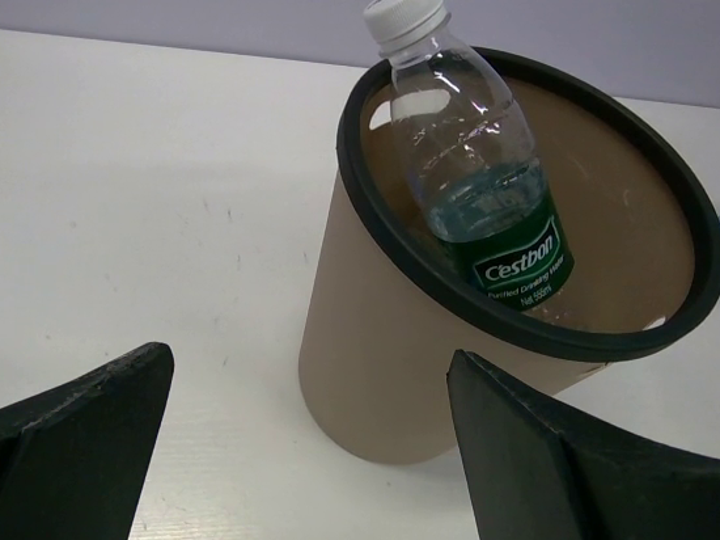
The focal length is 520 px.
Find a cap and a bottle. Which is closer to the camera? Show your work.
Cap: at (409, 11), depth ≈ 20.7 cm
Bottle: at (461, 131), depth ≈ 23.1 cm
Compare the depths: 20.7 < 23.1
Answer: cap
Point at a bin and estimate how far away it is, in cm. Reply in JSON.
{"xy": [390, 312], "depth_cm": 23.5}
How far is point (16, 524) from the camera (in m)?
0.077
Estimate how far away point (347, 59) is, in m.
0.675
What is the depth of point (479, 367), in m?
0.125
